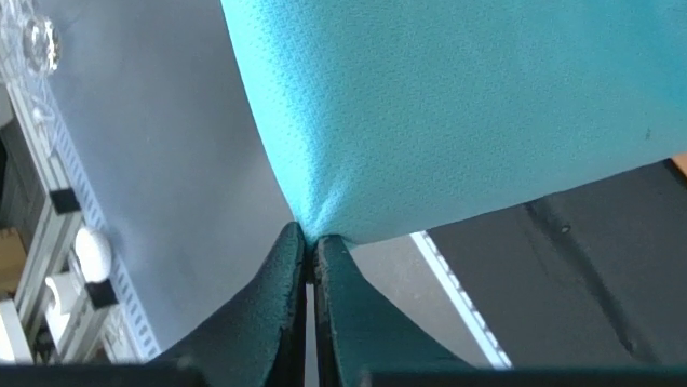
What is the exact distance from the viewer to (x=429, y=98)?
0.134m

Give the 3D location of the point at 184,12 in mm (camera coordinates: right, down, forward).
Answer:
(-119, -135, 506)

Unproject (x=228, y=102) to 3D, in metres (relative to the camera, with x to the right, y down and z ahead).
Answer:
(-0.080, -0.064, 0.479)

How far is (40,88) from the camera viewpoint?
0.767 m

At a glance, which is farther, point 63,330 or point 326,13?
point 63,330

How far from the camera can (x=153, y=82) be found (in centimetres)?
56.4

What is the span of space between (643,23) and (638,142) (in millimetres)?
29

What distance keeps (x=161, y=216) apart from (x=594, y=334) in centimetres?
40.0

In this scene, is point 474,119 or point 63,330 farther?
point 63,330

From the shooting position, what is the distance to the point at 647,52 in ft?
0.546

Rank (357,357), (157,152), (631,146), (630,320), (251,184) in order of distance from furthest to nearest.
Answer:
(157,152) > (251,184) > (630,320) > (631,146) > (357,357)

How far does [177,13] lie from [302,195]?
423 mm

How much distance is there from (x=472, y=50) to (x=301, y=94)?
0.037m

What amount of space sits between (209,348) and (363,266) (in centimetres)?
32.1

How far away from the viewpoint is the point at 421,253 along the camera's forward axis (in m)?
0.362

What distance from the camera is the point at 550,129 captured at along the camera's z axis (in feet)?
0.485

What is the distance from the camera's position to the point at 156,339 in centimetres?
64.4

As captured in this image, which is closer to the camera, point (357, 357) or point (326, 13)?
point (357, 357)

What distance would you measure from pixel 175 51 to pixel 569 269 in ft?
1.143

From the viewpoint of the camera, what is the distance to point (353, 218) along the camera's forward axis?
132 millimetres

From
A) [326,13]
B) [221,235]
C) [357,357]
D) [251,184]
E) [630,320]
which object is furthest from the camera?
[221,235]

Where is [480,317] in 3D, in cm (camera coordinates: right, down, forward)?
(6.5, 5.8, 34.0)

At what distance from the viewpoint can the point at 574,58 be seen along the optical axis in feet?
0.494
